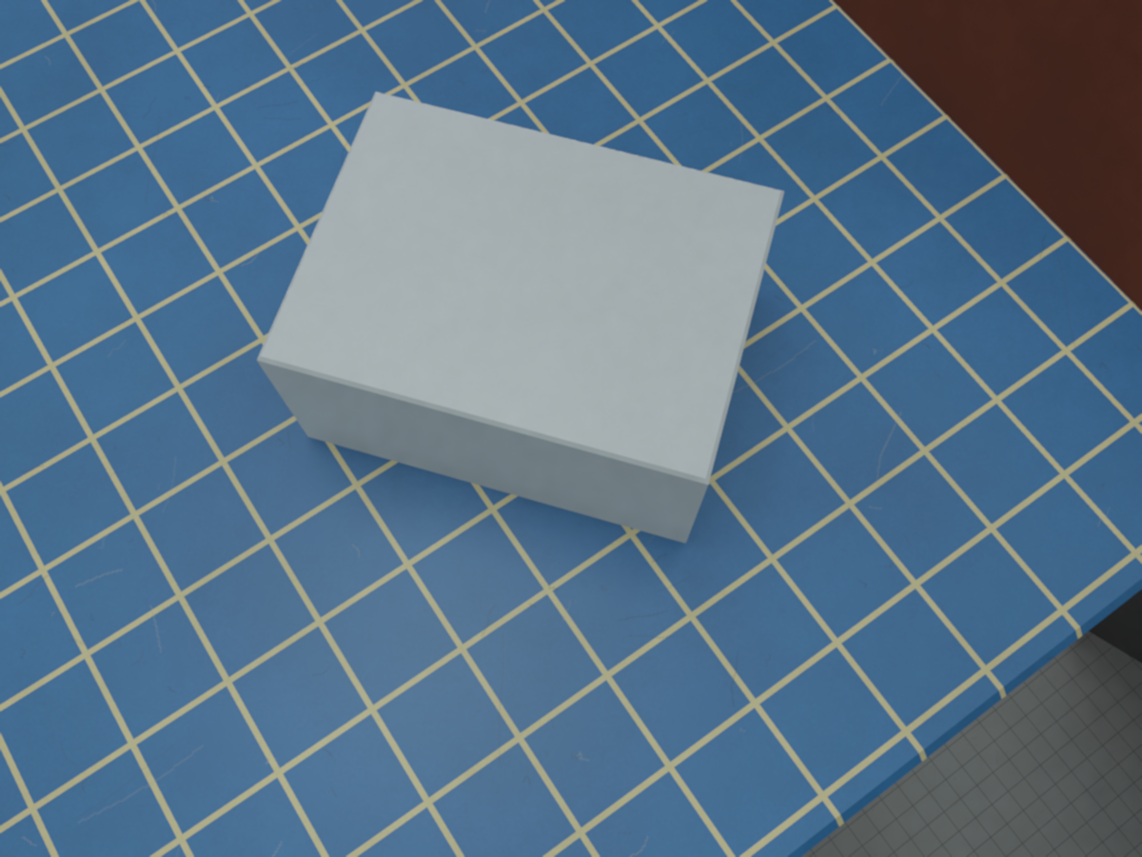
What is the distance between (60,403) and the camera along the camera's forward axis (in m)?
0.256

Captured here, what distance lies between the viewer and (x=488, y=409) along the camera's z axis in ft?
0.677

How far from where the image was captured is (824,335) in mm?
262

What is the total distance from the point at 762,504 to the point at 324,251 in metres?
0.115

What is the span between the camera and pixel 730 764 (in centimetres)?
22.5

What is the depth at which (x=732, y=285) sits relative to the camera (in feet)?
0.710

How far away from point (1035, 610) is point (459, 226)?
15.5 cm

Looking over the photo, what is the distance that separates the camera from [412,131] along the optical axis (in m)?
0.230

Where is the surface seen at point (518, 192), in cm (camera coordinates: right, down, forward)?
(-1.1, -5.1, 22.5)

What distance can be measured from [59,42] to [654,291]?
19.9cm

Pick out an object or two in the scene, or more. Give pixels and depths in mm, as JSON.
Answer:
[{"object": "box", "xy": [524, 313], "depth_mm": 214}]

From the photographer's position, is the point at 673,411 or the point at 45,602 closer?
the point at 673,411

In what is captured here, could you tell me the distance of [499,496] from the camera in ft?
0.812

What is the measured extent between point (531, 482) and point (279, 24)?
161 mm

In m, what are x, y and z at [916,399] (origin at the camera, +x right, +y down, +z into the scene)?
(0.085, -0.007, 0.256)

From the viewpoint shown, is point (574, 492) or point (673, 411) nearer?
point (673, 411)

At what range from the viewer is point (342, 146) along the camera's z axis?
283mm
